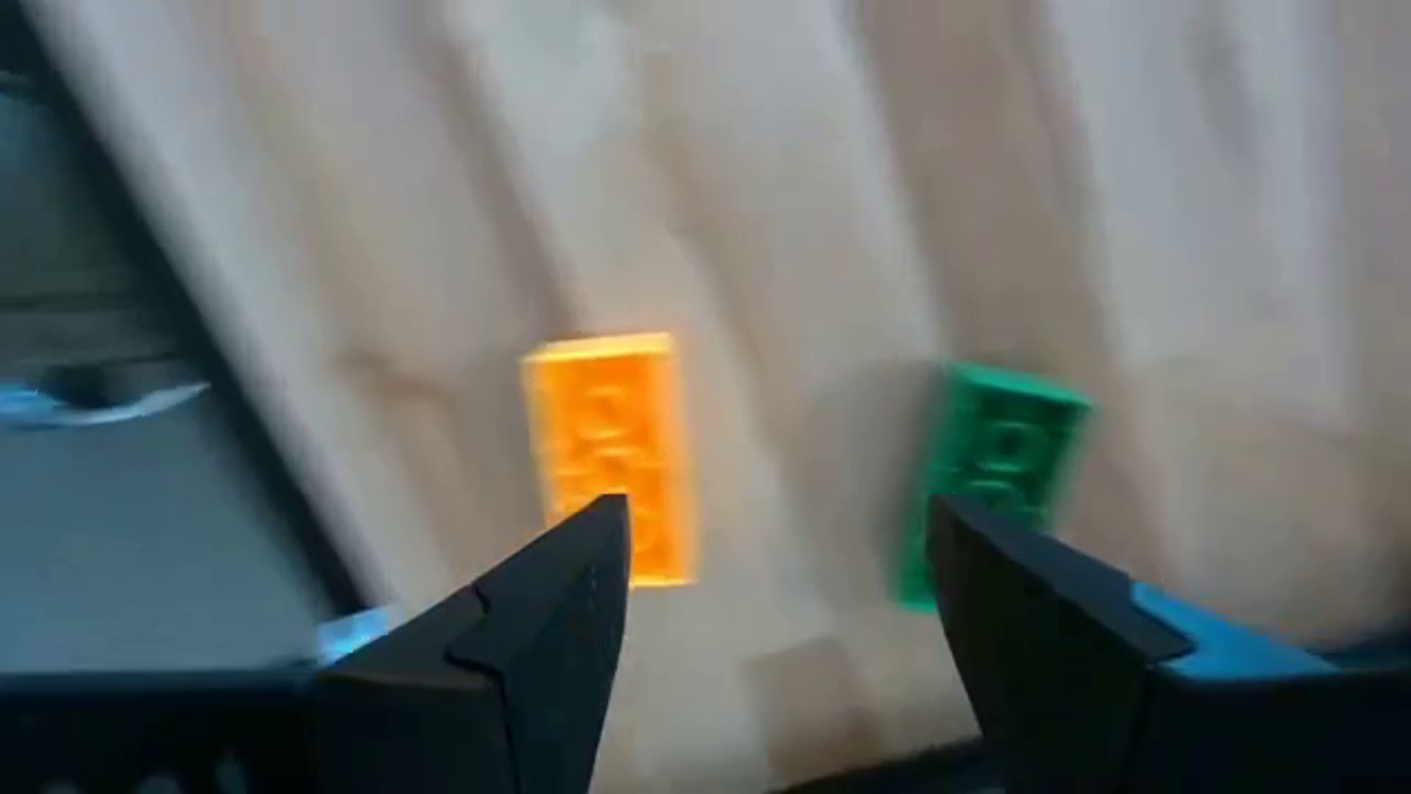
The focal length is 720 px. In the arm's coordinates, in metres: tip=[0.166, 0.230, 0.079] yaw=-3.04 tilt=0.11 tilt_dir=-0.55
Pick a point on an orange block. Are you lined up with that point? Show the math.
Orange block: at (607, 451)
Going straight down, the gripper lands at: (785, 370)
Error right in the image ≈ -0.046 m
Error up in the image ≈ -0.017 m
Image right, in the arm's axes = (cos(yaw), sin(yaw)) = (cos(-3.04), sin(-3.04)) = (-0.995, -0.101)
Image up, in the arm's axes = (-sin(yaw), cos(yaw)) = (0.101, -0.995)
Move = error right * image right + error up * image up = -0.046 * (-0.995, -0.101) + (-0.017) * (0.101, -0.995) = (0.044, 0.022) m
Goal = tip + move = (0.166, 0.230) + (0.044, 0.022) = (0.210, 0.252) m
Length of the move = sqrt(0.044^2 + 0.022^2) = 0.049 m
Lined up (within 0.02 m)? 0.049 >= 0.02, so no
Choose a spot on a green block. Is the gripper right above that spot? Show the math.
Green block: at (997, 451)
Going straight down, the gripper lands at: (785, 370)
Error right in the image ≈ 0.054 m
Error up in the image ≈ -0.016 m
Image right, in the arm's axes = (cos(yaw), sin(yaw)) = (cos(-3.04), sin(-3.04)) = (-0.995, -0.101)
Image up, in the arm's axes = (-sin(yaw), cos(yaw)) = (0.101, -0.995)
Move = error right * image right + error up * image up = 0.054 * (-0.995, -0.101) + (-0.016) * (0.101, -0.995) = (-0.055, 0.010) m
Goal = tip + move = (0.166, 0.230) + (-0.055, 0.010) = (0.111, 0.240) m
Length of the move = sqrt((-0.055)^2 + 0.010^2) = 0.056 m
Lined up (within 0.02 m)? 0.056 >= 0.02, so no
